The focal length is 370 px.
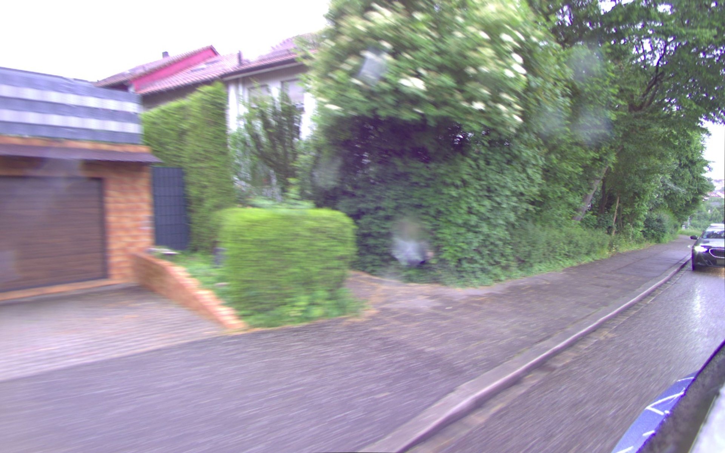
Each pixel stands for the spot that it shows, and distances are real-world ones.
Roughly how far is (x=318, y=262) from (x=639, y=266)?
11.3 meters

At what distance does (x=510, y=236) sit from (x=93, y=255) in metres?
8.59

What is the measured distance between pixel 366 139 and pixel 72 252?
20.1 ft

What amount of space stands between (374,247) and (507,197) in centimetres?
283

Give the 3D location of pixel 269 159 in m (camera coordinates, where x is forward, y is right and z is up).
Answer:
(10.19, -2.40, 1.64)

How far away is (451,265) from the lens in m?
7.11

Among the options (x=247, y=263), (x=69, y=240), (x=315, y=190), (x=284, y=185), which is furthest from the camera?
(x=284, y=185)

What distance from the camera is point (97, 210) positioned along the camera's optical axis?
24.7 feet

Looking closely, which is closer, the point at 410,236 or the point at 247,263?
the point at 247,263

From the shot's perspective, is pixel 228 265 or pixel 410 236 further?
pixel 410 236

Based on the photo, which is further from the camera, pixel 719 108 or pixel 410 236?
pixel 719 108

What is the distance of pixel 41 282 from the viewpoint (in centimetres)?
699

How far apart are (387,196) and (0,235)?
6945 millimetres

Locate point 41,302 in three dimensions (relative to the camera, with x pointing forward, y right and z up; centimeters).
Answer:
(604, -510, -125)

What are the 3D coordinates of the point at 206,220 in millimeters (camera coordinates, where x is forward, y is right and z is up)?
(7794, -3135, 34)

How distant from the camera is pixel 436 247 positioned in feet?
23.5

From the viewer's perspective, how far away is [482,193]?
6916 millimetres

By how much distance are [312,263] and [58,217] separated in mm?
5590

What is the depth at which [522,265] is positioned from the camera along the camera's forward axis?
8882 mm

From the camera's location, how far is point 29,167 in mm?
6595

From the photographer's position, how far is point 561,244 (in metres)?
10.4

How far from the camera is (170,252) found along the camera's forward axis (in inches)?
273

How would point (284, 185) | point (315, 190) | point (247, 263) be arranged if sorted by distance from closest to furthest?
point (247, 263), point (315, 190), point (284, 185)
